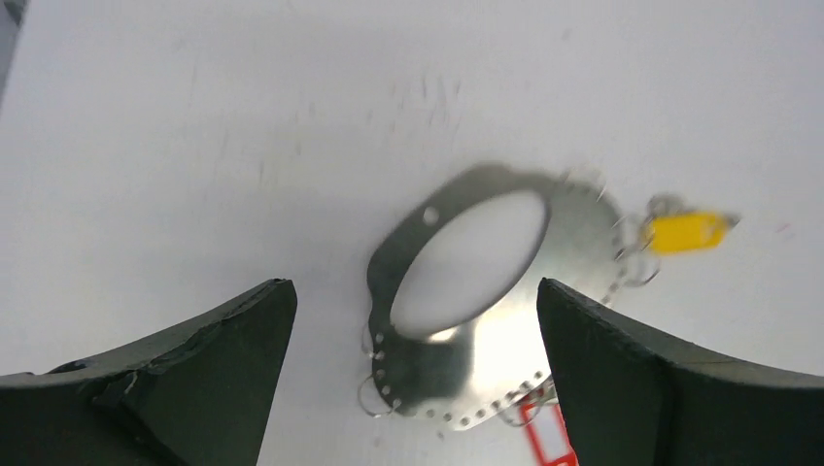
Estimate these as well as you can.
> In photo terms, if a rope tied to the yellow-tagged key located at (694, 230) is pulled rightwards, does the yellow-tagged key located at (694, 230) move toward the centre or away from the centre?
Away from the centre
> For a loop over y counting up from 0 in top-left-origin pixel coordinates, which is reached first, the red tag located at (547, 437) or the yellow-tagged key located at (694, 230)?
The yellow-tagged key
> In a pixel editor, which arrow, right or left, would you hold to drag a marker placed on the red tag located at (547, 437) over to the yellow-tagged key located at (694, 230)?
Right
> Suppose two copies of the red tag located at (547, 437) slid sideways at the same speed in opposite directions. Which way, left or right, is the one that exits the photo first going?
Right
